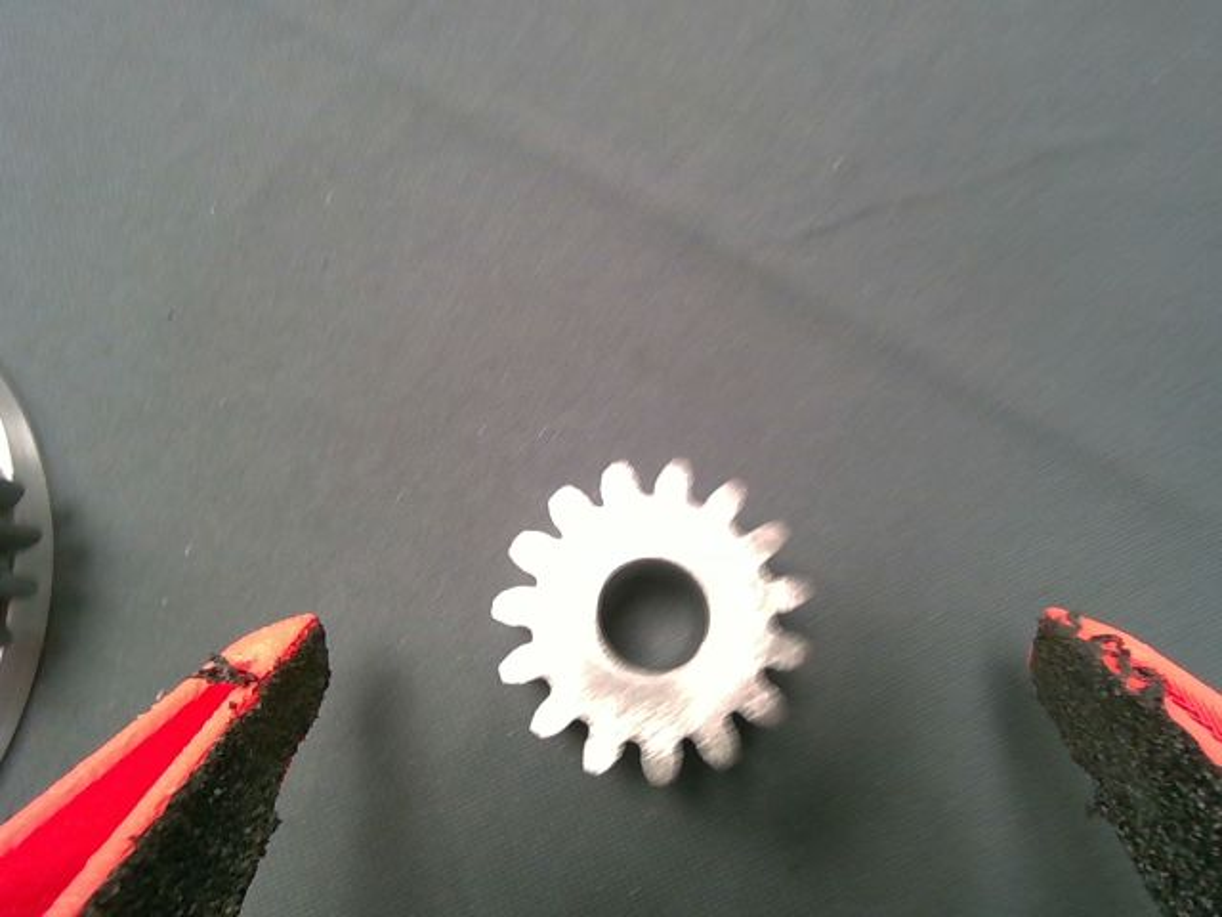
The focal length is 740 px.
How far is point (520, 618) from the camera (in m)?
0.105
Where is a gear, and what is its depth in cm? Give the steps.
Position in the image: (634, 705)
Edge pixels: (591, 772), (695, 503)
Size in the image = √((695 − 591)² + (772 − 503)²) = 288 px
Real size ≈ 4.0 cm
Distance from the camera = focal length × real size / size in the image = 740 × 4.0 / 288 = 10.3 cm
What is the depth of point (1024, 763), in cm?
12.3
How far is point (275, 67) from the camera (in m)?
0.154
